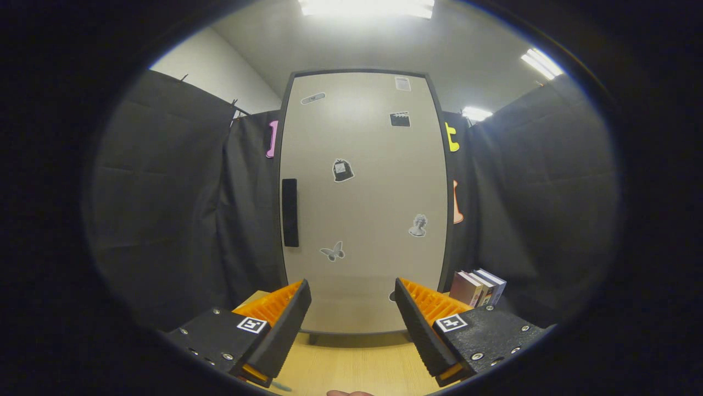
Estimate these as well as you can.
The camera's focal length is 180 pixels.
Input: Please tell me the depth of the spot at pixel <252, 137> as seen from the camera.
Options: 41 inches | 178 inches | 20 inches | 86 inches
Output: 41 inches
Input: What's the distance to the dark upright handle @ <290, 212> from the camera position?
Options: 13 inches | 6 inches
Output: 13 inches
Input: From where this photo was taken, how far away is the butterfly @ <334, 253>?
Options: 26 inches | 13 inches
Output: 13 inches
